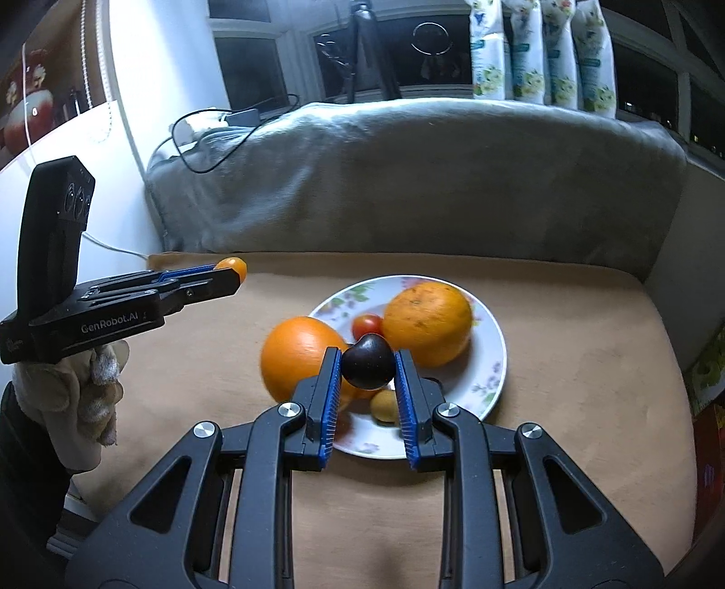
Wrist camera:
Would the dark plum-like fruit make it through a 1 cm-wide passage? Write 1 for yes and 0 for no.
0
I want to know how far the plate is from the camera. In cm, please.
Around 19.4 cm
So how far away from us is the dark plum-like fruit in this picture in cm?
Around 11.5 cm
